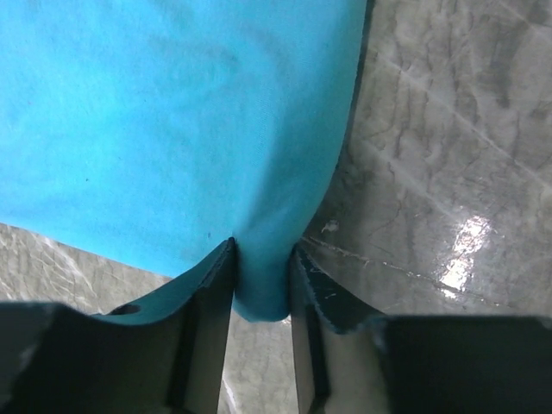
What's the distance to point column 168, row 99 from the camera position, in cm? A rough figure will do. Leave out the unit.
15
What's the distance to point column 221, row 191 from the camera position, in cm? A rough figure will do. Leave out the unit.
15
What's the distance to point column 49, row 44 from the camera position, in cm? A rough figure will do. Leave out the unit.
16
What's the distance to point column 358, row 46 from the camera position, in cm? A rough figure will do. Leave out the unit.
13
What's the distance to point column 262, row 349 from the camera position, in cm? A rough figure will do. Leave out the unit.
17
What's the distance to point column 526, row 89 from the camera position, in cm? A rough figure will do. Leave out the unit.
12
